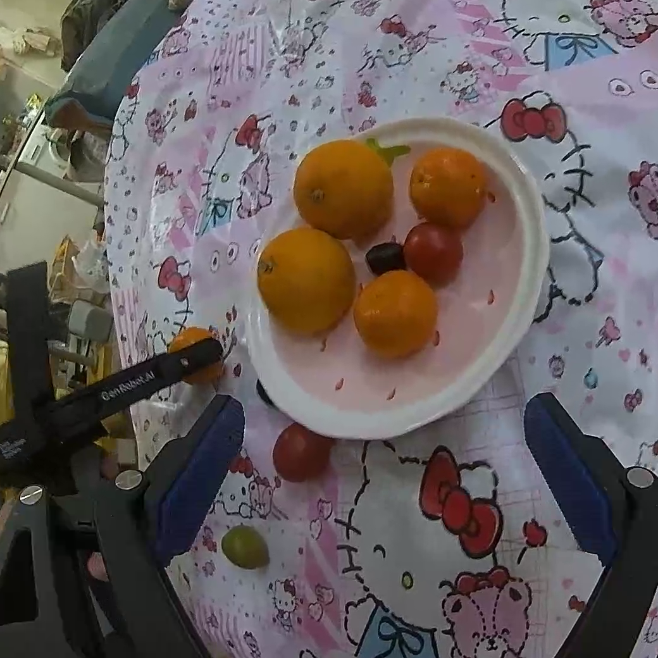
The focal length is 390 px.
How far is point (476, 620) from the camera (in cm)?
13.5
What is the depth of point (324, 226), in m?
0.232
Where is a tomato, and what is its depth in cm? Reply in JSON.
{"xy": [432, 250], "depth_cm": 20.1}
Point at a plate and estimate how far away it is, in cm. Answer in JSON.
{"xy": [330, 381], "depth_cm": 22.5}
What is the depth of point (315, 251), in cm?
21.7
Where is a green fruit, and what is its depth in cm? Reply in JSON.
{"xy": [242, 545], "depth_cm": 20.6}
